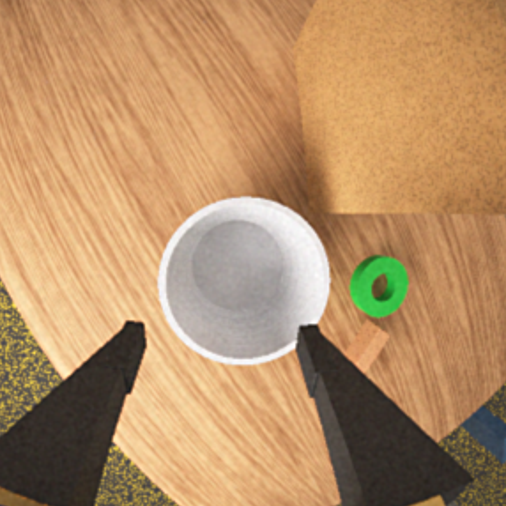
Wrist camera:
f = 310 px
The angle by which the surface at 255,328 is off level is 81 degrees.
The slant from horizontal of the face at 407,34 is 90 degrees.
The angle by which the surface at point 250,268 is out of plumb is 90 degrees.
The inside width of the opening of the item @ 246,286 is 11.9 cm.
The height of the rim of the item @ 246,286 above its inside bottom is 8.8 cm.
